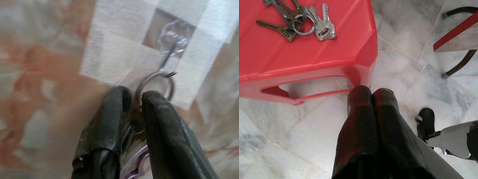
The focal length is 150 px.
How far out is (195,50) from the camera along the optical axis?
0.11m

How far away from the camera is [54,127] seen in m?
0.11

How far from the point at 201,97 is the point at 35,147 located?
0.14 metres

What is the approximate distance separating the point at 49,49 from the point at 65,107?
4.0 cm

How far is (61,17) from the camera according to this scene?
8.0cm

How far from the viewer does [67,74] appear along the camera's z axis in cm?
9.3

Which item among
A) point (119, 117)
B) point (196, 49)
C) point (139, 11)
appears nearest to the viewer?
point (119, 117)

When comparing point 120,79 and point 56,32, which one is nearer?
point 56,32

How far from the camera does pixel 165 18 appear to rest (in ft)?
0.31

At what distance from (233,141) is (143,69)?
16.3 centimetres

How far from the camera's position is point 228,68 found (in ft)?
0.42

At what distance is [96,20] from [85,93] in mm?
46

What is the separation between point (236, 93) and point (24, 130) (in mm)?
186

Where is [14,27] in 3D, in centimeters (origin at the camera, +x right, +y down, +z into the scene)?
(-5.3, -3.0, 7.7)

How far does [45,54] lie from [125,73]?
5.0 centimetres

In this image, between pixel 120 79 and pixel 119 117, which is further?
pixel 120 79

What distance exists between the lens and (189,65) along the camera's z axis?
115 mm

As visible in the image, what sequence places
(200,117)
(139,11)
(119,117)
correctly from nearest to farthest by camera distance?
(119,117) → (139,11) → (200,117)

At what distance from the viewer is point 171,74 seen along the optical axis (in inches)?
4.44

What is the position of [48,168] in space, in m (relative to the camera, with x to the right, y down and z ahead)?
(-0.057, 0.066, 0.119)

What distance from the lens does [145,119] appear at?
90 millimetres

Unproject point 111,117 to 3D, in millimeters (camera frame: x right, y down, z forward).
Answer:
(-3, 14, 66)
